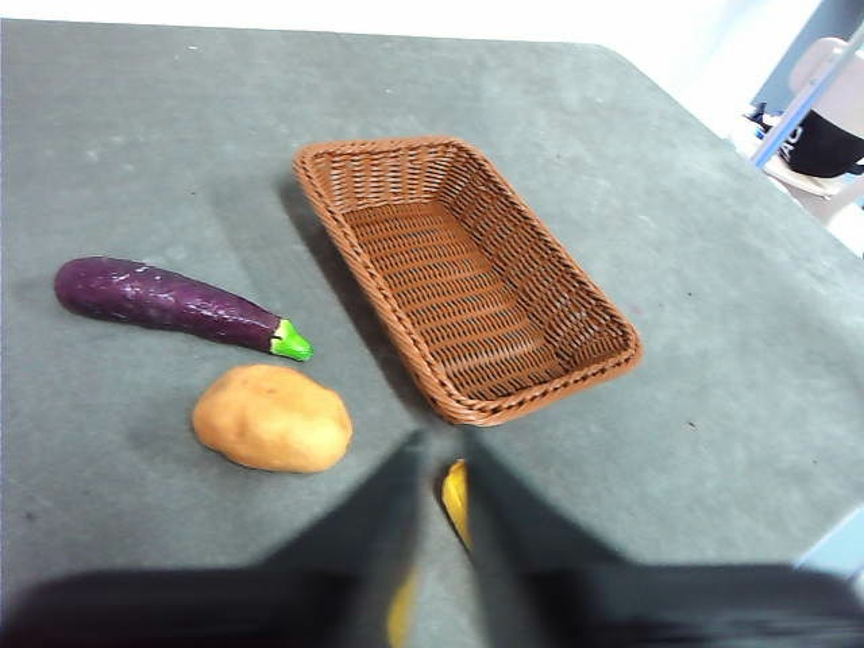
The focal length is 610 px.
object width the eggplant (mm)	35
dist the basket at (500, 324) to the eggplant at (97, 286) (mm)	309
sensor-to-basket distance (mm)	541
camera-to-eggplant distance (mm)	399
